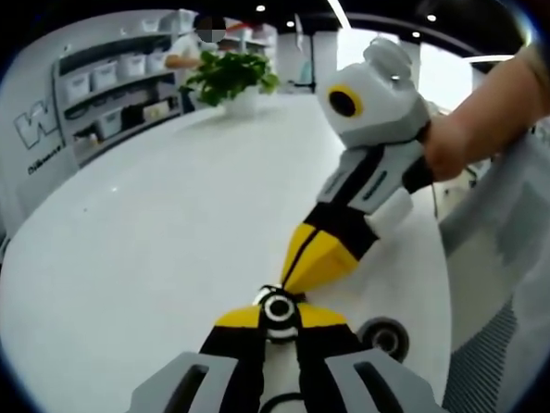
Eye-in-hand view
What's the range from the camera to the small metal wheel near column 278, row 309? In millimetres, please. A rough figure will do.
about 119 mm
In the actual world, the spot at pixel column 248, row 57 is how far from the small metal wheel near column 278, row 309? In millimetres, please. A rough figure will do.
about 781 mm
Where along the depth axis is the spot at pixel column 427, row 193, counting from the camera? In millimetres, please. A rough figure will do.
about 251 mm
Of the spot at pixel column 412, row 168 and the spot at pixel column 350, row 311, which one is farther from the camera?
the spot at pixel column 350, row 311
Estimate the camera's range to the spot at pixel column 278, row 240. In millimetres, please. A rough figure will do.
about 197 mm
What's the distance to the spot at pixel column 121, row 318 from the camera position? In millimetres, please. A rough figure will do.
about 120 mm
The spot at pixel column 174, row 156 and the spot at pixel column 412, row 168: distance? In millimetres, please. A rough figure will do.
about 483 mm
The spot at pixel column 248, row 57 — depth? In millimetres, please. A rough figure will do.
about 576 mm
